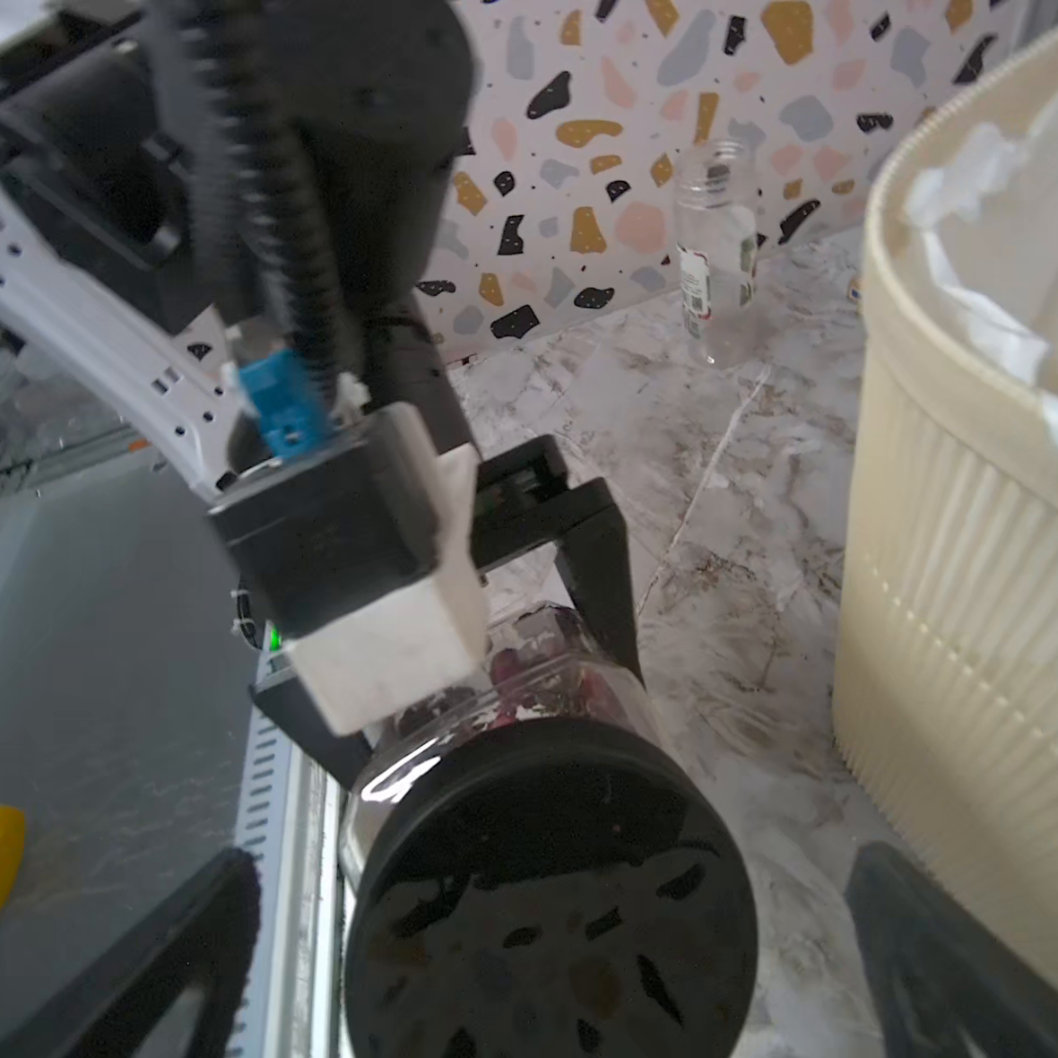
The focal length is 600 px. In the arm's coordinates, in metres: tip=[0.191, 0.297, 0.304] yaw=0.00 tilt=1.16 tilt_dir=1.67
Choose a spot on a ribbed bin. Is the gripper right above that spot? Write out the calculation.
Ribbed bin: at (1044, 756)
Going straight down, the gripper lands at: (591, 913)
Offset right in the image ~ 0.121 m
Offset up in the image ~ 0.043 m
Image right, in the arm's axes = (cos(yaw), sin(yaw)) = (cos(0.00), sin(0.00)) = (1.000, 0.000)
Image up, in the arm's axes = (-sin(yaw), cos(yaw)) = (0.000, 1.000)
Move = offset right * image right + offset up * image up = 0.121 * (1.000, 0.000) + 0.043 * (0.000, 1.000) = (0.121, 0.043) m
Goal = tip + move = (0.191, 0.297) + (0.121, 0.043) = (0.312, 0.340) m
Distance to move = sqrt(0.121**2 + 0.043**2) = 0.128 m
Lined up (within 0.02 m)? 0.128 >= 0.02, so no
